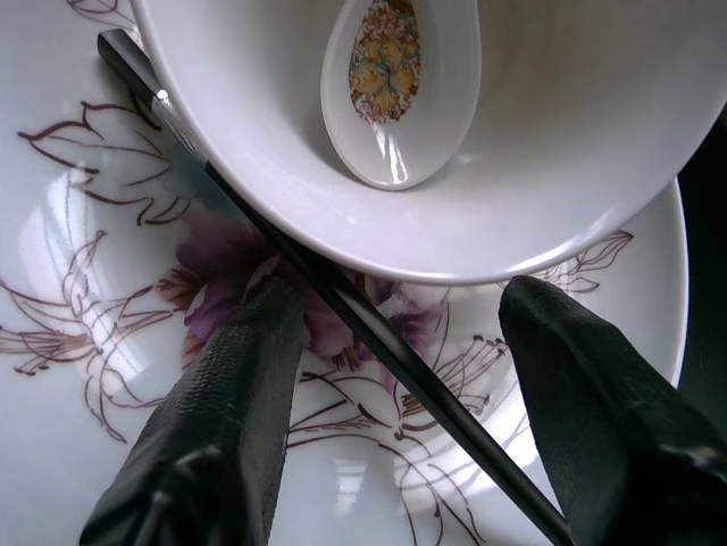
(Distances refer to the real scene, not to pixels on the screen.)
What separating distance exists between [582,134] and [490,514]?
100mm

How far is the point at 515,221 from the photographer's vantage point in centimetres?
10.6

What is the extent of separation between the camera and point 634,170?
0.099 meters

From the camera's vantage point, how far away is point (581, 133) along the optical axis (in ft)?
0.365

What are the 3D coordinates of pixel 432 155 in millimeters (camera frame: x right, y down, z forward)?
(18, -30, 124)

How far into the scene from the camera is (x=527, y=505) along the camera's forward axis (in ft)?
0.375

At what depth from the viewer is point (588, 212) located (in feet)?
0.328

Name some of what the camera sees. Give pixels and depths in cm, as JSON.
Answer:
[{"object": "spoon", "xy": [399, 80], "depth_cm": 12.2}]

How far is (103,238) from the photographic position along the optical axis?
0.107 metres

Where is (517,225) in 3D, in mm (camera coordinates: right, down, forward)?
(35, -10, 105)

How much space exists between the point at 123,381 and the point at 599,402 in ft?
0.310

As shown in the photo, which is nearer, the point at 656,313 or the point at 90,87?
the point at 90,87

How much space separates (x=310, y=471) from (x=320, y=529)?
0.013 m

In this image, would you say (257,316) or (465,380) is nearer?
(257,316)

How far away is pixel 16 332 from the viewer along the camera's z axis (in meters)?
0.095

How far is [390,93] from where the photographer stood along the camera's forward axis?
0.122 meters

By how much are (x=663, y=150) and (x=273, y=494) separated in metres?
0.101

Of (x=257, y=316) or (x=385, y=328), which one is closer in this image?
(x=257, y=316)
